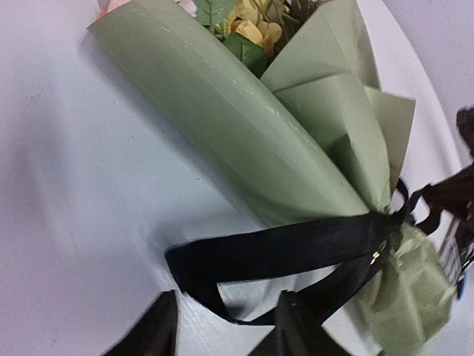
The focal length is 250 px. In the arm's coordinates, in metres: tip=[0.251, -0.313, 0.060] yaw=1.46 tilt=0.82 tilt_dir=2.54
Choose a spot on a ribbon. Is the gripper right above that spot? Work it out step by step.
Ribbon: pixel (296, 248)
Where the gripper would land: (199, 285)
Offset right in the picture ~ 0.036 m
Offset up in the picture ~ 0.020 m
Picture right, in the arm's axes = (cos(yaw), sin(yaw)) = (cos(1.46), sin(1.46)) = (0.111, 0.994)
Picture up, in the arm's axes = (-sin(yaw), cos(yaw)) = (-0.994, 0.111)
Move = offset right * picture right + offset up * picture up = 0.036 * (0.111, 0.994) + 0.020 * (-0.994, 0.111) = (-0.016, 0.038) m
Target = tip + move = (0.251, -0.313) + (-0.016, 0.038) = (0.235, -0.275) m
Distance to move = sqrt((-0.016)**2 + 0.038**2) = 0.041 m
Lined up (within 0.02 m)? 0.041 >= 0.02, so no
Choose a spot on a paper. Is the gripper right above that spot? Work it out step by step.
Paper: pixel (244, 126)
Where the gripper would land: (199, 285)
Offset right in the picture ~ 0.003 m
Offset up in the picture ~ 0.073 m
Picture right, in the arm's axes = (cos(yaw), sin(yaw)) = (cos(1.46), sin(1.46)) = (0.111, 0.994)
Picture up, in the arm's axes = (-sin(yaw), cos(yaw)) = (-0.994, 0.111)
Move = offset right * picture right + offset up * picture up = 0.003 * (0.111, 0.994) + 0.073 * (-0.994, 0.111) = (-0.072, 0.011) m
Target = tip + move = (0.251, -0.313) + (-0.072, 0.011) = (0.179, -0.302) m
Distance to move = sqrt((-0.072)**2 + 0.011**2) = 0.073 m
Lined up (within 0.02 m)? 0.073 >= 0.02, so no
